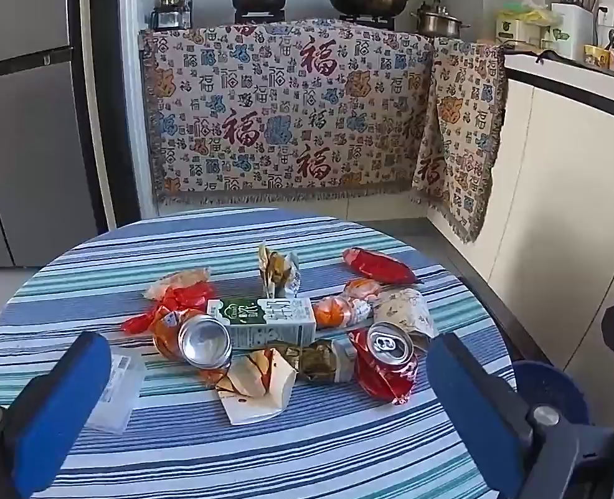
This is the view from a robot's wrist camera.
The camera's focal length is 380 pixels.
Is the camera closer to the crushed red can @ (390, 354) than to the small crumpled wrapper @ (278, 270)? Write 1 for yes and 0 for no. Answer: 1
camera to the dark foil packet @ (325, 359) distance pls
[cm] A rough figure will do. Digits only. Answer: 37
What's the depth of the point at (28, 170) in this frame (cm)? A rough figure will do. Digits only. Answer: 97
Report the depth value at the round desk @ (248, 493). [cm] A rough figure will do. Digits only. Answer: 26
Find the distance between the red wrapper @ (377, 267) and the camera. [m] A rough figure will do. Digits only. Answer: 0.54
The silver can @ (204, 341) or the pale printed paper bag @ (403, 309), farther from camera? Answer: pale printed paper bag
